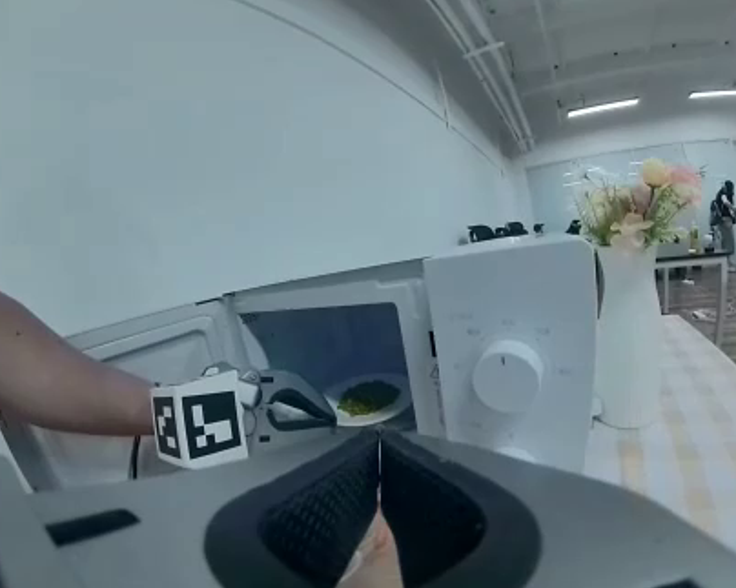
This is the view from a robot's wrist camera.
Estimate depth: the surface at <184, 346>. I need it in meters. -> 0.346
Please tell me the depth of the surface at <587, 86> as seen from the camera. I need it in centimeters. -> 302.6
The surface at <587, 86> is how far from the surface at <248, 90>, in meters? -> 5.183
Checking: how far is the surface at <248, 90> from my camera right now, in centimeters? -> 78.9
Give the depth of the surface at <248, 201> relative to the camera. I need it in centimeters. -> 80.0
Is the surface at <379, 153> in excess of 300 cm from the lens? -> No
